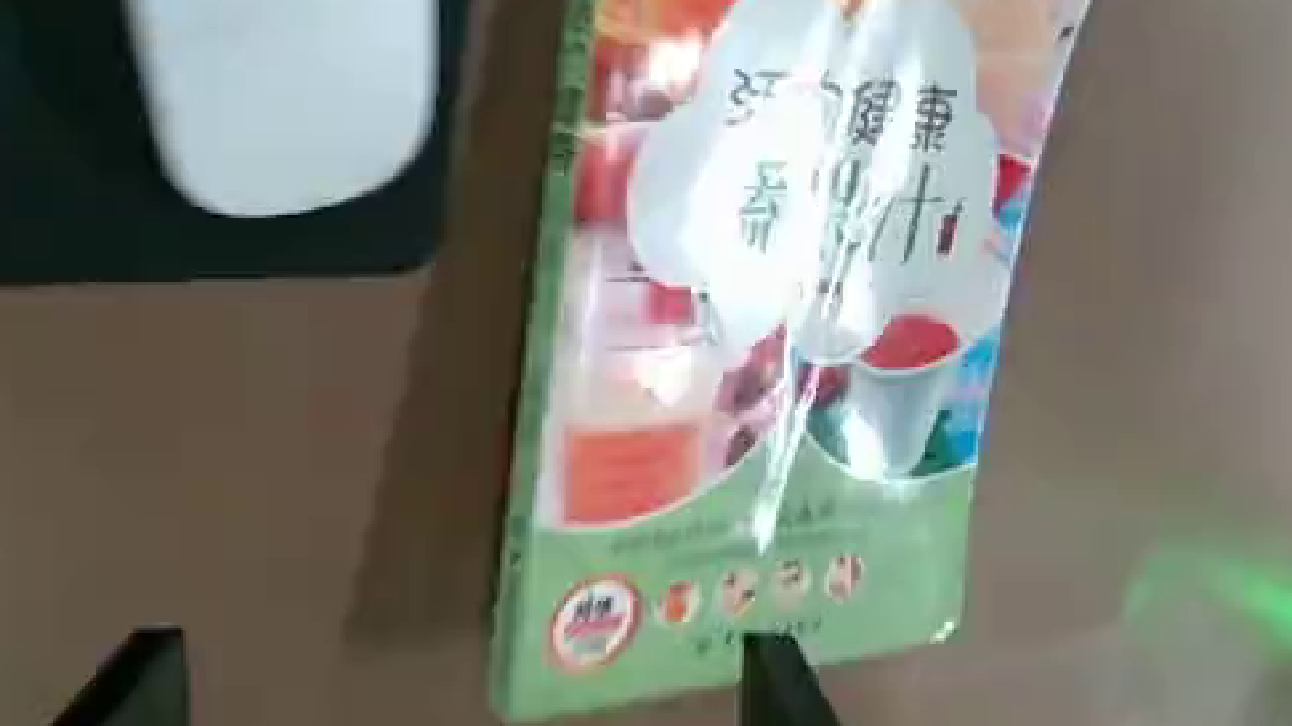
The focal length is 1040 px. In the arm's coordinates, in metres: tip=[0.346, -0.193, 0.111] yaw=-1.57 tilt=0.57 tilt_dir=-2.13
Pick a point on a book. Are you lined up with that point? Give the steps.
Book: pixel (820, 35)
Where the gripper would land: (276, 363)
Offset right in the picture ≈ 0.149 m
Offset up in the picture ≈ 0.066 m
Picture right, in the arm's axes = (cos(yaw), sin(yaw)) = (cos(-1.57), sin(-1.57)) = (0.001, -1.000)
Picture up, in the arm's axes = (-sin(yaw), cos(yaw)) = (1.000, 0.001)
Move = offset right · picture right + offset up · picture up = 0.149 · (0.001, -1.000) + 0.066 · (1.000, 0.001) = (0.066, -0.149) m
Target = tip + move = (0.346, -0.193) + (0.066, -0.149) = (0.412, -0.342) m
Length of the move = √(0.066² + (-0.149)²) = 0.163 m
Lined up (within 0.02 m)? 0.163 ≥ 0.02, so no
